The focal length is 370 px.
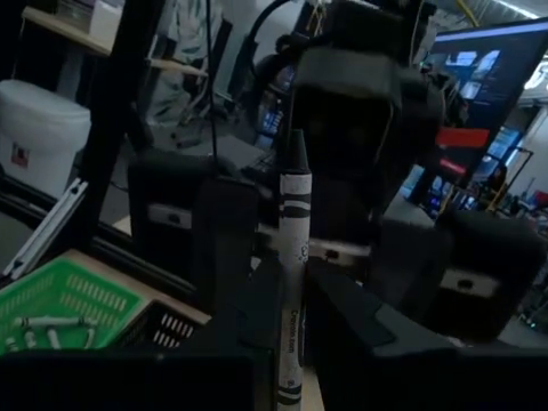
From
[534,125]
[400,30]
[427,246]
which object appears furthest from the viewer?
[534,125]

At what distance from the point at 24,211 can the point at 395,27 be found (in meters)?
0.570

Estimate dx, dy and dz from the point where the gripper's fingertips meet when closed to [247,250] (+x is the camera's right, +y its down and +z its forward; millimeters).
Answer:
(-17, -1, 43)

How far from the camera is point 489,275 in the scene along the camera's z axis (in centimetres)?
16.0

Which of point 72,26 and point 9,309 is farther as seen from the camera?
point 72,26

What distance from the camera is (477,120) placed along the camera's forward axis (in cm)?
83.3

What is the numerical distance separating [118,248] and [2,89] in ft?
5.816

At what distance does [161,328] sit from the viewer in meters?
0.436

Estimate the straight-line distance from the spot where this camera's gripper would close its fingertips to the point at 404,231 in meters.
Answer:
0.065

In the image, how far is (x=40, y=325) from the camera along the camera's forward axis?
38.1cm

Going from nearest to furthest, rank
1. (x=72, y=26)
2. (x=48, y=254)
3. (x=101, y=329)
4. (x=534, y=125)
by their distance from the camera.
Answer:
1. (x=101, y=329)
2. (x=48, y=254)
3. (x=72, y=26)
4. (x=534, y=125)

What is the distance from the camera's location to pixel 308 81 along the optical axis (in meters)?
0.154

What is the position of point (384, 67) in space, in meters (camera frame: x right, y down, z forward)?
(0.047, -0.059, 0.161)

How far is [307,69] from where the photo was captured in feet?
0.524

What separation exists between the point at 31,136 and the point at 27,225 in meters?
1.560

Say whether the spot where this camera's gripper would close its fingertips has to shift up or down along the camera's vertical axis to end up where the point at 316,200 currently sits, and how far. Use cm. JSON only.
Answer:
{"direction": "up", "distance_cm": 2.2}

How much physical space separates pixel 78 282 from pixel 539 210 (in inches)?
200.65

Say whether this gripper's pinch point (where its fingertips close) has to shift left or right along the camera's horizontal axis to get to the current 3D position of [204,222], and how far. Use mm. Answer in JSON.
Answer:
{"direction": "left", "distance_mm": 36}

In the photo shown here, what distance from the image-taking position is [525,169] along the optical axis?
4471 mm

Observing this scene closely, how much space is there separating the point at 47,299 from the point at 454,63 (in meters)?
1.031

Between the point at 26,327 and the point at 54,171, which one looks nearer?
the point at 26,327

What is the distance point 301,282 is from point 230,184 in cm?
7.1

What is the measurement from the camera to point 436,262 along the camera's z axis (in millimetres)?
152

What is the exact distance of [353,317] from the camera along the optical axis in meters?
0.070

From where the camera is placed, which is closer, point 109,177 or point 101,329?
point 101,329

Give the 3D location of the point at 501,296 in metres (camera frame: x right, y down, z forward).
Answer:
(0.098, 0.039, 0.162)

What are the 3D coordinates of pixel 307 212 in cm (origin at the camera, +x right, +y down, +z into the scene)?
(0.9, 0.2, 10.1)
